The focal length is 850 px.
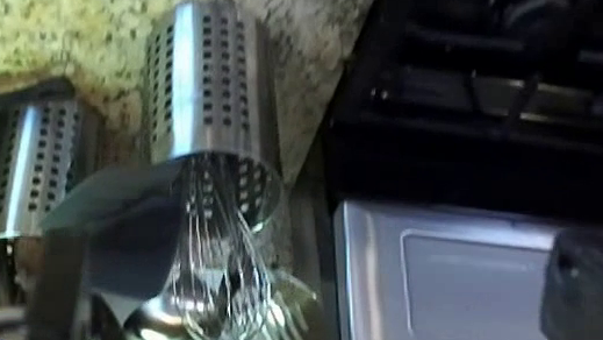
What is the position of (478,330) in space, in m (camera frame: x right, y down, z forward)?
(0.151, 0.140, 0.775)

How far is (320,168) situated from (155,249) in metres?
0.302

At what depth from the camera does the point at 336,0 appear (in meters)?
0.790

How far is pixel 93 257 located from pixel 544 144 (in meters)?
0.522

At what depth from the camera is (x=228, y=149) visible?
67.5 cm

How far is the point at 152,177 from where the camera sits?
0.623 metres

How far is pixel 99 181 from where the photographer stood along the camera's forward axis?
1.899 ft

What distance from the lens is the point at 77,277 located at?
5.21 inches

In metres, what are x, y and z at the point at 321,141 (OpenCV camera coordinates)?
(0.018, -0.029, 0.904)

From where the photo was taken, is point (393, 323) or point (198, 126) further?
point (393, 323)

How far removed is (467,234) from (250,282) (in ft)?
0.734

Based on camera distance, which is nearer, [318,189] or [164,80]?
[164,80]

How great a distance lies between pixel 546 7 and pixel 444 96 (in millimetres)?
127

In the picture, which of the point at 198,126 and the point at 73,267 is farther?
the point at 198,126

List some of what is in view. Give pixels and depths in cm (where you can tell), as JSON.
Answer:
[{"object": "range", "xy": [471, 296], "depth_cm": 79.3}, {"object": "wire whisk", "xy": [221, 271]}, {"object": "utensils", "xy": [163, 323], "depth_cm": 70.7}]

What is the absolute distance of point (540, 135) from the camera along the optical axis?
3.045 ft

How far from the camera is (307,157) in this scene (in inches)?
36.90

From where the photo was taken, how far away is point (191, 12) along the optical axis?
2.518ft
